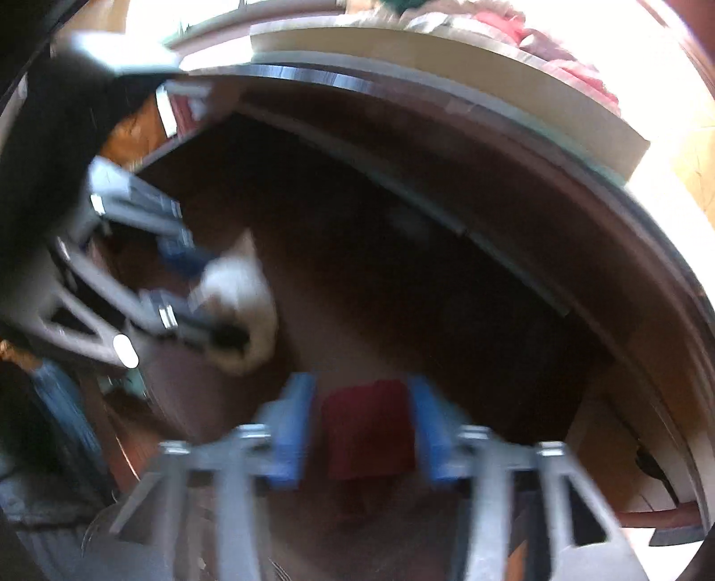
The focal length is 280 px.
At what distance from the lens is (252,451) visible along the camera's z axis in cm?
6.5

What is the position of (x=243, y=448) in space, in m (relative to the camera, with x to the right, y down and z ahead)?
(-0.032, 0.038, 0.064)

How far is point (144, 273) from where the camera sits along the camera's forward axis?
0.198m

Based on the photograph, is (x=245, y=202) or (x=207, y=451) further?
(x=245, y=202)

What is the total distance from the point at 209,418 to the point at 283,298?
0.101m

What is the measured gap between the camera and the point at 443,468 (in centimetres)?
6.0

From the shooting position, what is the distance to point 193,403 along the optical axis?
155 mm

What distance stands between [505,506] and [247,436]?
7.0cm

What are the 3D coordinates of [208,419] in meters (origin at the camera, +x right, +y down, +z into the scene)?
(-0.100, 0.072, 0.150)

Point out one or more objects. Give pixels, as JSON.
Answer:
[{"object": "cream tray", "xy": [447, 58]}, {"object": "red garment", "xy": [368, 429]}]

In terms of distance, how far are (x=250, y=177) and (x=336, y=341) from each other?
219 millimetres

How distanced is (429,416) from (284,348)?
4.72 inches

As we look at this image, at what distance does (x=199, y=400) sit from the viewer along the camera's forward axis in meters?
0.157

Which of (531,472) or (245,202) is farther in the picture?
(245,202)

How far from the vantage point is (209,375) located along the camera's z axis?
0.545ft

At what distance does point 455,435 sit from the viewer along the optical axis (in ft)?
0.232

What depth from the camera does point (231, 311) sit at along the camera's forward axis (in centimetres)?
14.2

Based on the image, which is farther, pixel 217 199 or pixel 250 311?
pixel 217 199
